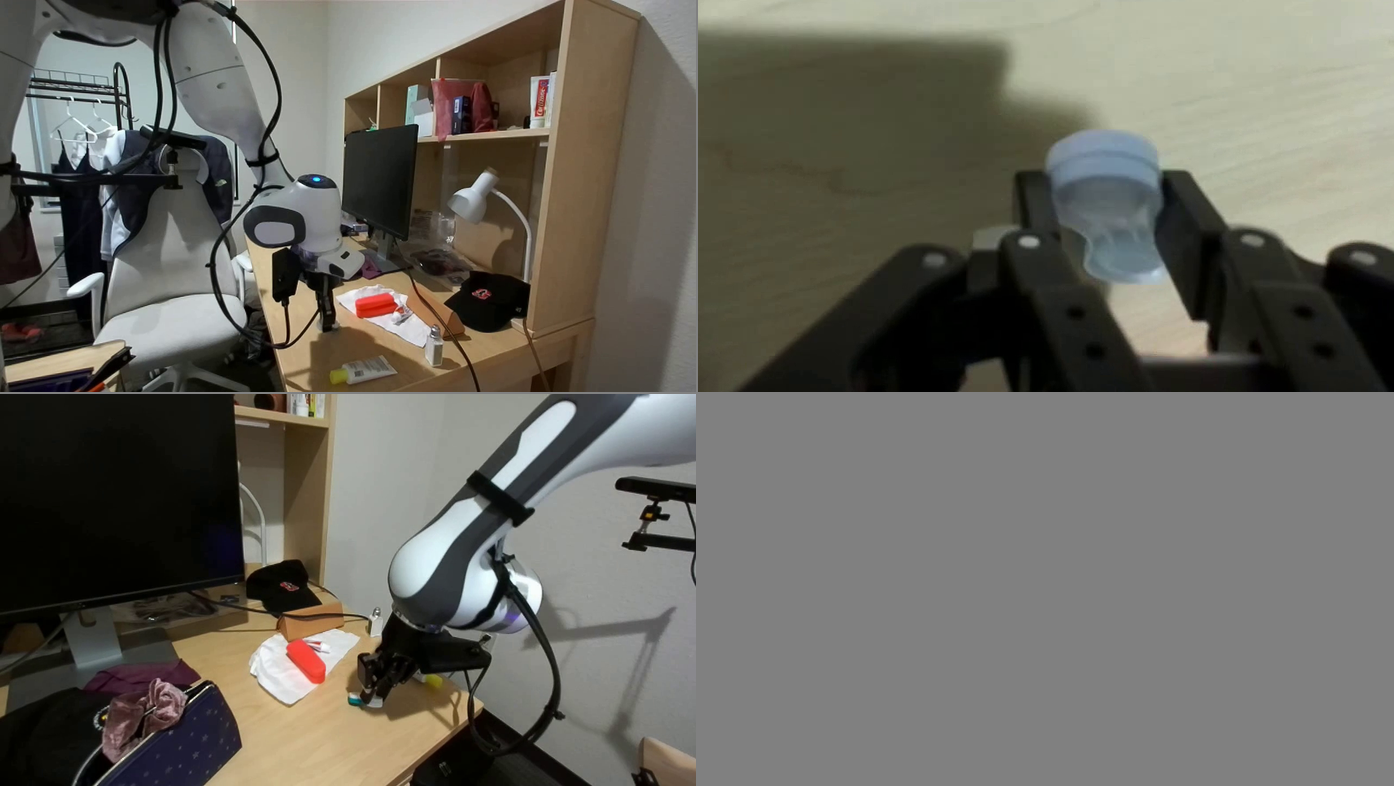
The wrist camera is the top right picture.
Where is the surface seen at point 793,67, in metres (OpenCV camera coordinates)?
(-0.061, -0.031, 0.151)

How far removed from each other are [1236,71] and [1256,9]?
0.018m

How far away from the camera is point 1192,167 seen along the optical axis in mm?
209

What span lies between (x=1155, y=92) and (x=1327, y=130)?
6.9 cm

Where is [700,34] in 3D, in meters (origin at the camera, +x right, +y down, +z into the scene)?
(-0.079, -0.037, 0.141)

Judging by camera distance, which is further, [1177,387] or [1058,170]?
[1058,170]

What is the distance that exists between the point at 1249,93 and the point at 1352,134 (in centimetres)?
4.8

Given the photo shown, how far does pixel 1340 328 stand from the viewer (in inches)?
3.94

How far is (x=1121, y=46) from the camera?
179mm

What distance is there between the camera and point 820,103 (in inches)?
6.22

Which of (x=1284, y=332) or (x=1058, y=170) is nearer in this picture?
(x=1284, y=332)

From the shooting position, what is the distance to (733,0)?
0.139 metres

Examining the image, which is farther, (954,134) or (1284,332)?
(954,134)

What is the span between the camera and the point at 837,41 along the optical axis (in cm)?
15.2

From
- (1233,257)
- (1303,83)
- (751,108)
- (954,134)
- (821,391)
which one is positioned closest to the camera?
(821,391)

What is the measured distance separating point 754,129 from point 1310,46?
16.2 cm

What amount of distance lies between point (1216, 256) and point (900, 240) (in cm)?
8.9

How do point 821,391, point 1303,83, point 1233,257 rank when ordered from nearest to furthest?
point 821,391 → point 1233,257 → point 1303,83

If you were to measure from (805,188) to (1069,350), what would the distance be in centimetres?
10.4

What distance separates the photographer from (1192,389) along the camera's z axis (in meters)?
0.094

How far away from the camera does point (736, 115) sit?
0.152 m

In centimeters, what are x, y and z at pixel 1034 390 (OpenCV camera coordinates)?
(-0.2, 2.9, 9.8)

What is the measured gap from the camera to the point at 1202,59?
0.190 meters
